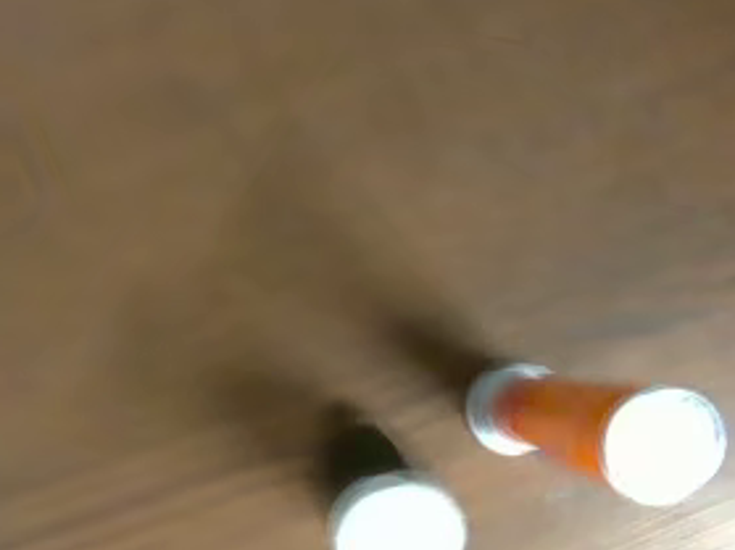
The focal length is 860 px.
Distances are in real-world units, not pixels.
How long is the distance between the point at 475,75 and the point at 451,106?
16 mm

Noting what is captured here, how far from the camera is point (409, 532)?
22.2 centimetres

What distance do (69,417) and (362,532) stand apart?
0.505ft

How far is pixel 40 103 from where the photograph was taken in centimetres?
33.2

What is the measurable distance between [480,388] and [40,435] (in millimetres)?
171

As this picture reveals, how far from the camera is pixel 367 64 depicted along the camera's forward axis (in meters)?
0.343

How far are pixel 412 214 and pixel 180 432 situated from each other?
0.125 meters

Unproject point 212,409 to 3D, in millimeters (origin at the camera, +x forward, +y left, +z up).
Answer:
(329, 60, -52)

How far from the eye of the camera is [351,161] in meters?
0.340

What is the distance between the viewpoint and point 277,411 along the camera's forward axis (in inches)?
13.03

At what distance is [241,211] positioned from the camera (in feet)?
1.099

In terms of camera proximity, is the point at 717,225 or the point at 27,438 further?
the point at 717,225

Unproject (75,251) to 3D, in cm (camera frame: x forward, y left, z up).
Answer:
(32.9, 11.3, 0.9)

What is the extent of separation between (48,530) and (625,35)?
301 mm

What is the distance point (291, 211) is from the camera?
337 mm

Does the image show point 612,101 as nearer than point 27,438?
No

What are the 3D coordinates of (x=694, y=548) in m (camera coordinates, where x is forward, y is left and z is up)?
(0.341, -0.132, -0.111)

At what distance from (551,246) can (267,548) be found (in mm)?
164

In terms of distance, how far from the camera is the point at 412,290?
0.339m

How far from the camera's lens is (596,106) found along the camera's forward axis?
0.350m
